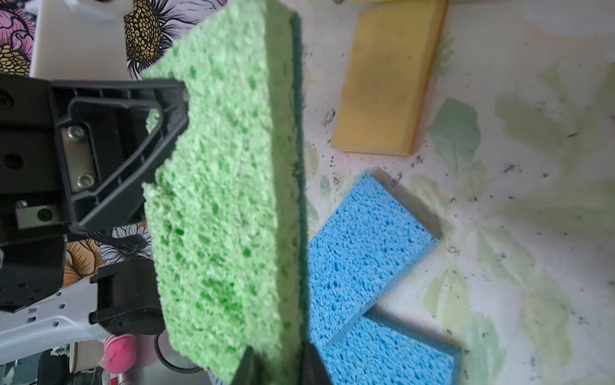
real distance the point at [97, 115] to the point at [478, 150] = 0.225 meters
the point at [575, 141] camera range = 0.165 meters
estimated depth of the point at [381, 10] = 0.238 meters
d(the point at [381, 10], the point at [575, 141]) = 0.160 meters
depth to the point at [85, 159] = 0.118 meters
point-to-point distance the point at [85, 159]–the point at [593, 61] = 0.265 meters
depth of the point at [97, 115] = 0.120 meters
